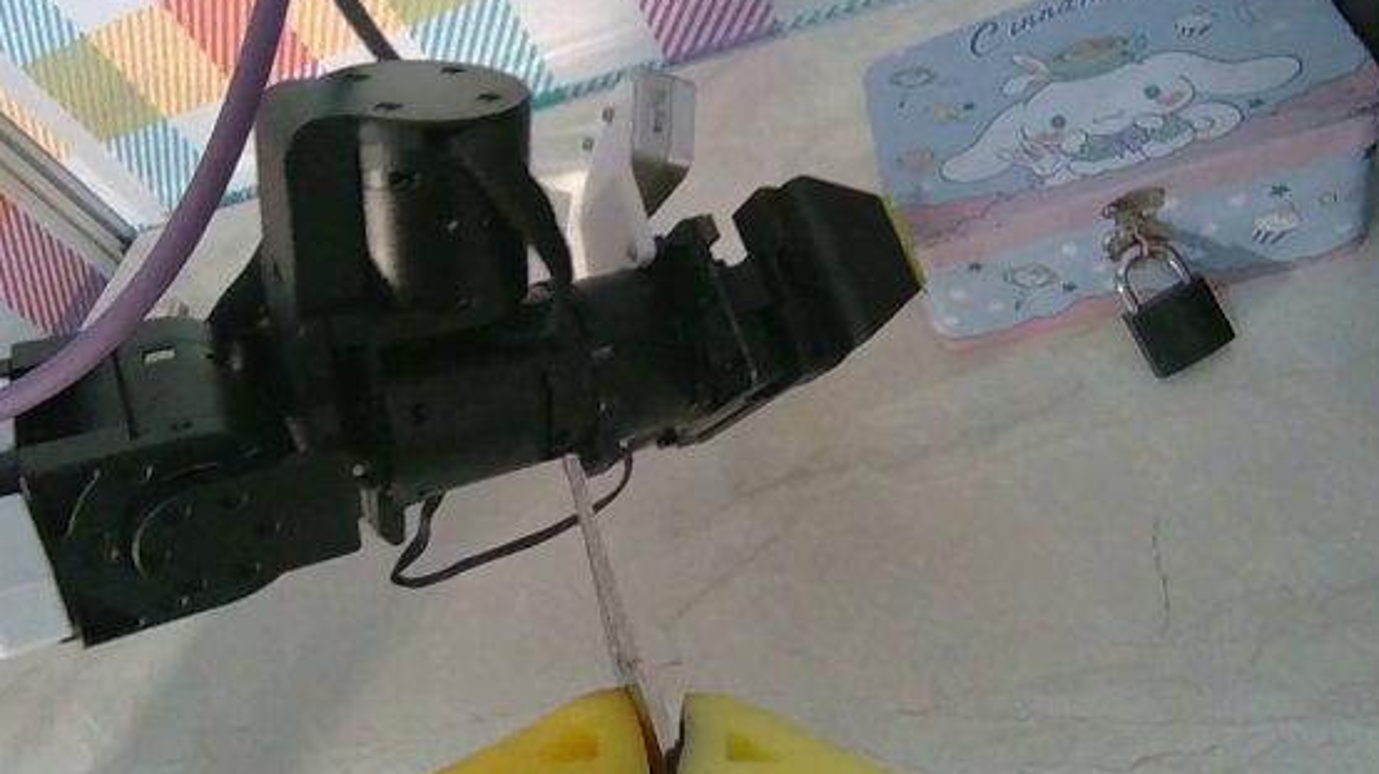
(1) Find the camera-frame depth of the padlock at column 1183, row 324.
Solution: 37.5 cm.
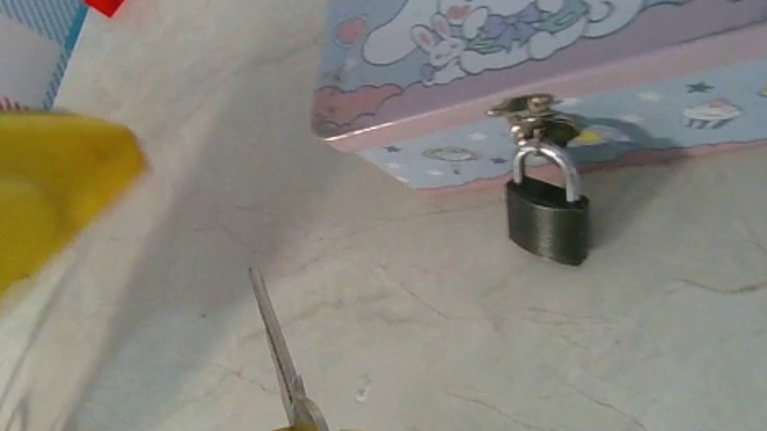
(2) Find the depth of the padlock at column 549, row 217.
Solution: 23.5 cm.
